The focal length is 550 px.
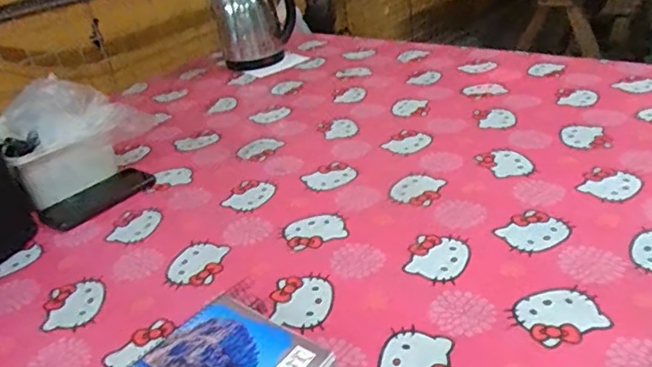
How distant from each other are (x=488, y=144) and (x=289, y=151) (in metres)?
0.332

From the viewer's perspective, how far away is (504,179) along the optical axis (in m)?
0.771

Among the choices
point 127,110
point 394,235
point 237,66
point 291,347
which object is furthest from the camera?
point 237,66

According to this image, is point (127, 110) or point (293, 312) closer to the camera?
point (293, 312)

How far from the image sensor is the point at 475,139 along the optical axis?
0.891 metres

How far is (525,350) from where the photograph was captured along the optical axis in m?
0.517

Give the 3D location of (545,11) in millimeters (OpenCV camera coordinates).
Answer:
(909, -711, 2226)

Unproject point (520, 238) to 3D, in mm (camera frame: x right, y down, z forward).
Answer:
(234, 66, 656)

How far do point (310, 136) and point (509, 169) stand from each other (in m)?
0.357

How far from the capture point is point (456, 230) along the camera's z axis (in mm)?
687

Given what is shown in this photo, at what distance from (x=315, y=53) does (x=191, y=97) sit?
0.343m

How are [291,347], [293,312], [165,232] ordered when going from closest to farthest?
[291,347] < [293,312] < [165,232]

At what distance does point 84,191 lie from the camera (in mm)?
904

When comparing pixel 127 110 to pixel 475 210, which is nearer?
pixel 475 210

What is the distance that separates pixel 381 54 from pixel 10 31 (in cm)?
83.8

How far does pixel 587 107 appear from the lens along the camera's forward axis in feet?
3.062

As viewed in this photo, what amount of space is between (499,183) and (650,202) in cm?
18.9

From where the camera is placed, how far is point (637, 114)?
889mm

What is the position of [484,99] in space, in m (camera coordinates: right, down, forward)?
(0.299, -0.158, 1.025)

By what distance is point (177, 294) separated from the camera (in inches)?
26.27

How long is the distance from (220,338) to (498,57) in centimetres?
93.5

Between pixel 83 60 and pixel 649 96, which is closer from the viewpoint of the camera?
pixel 649 96

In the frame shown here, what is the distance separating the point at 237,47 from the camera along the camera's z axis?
1378 millimetres
